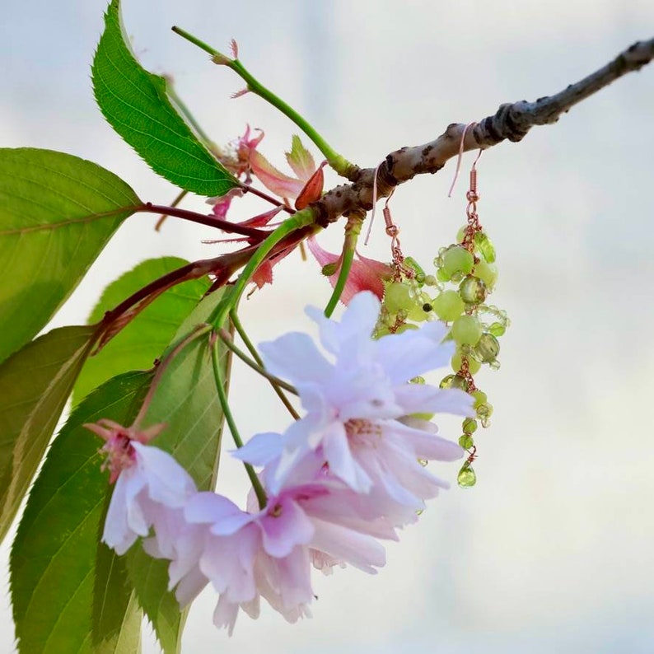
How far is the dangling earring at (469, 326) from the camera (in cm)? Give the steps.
Opposite edges: (480, 149), (460, 486)
Actual size ≈ 6.8 cm
Apparent size = √((480 − 460)² + (486 − 149)²) = 338 px
Focal length ≈ 3160 px
Distance = focal length × actual size / apparent size = 3160 × 6.8 / 338 = 63.6 cm
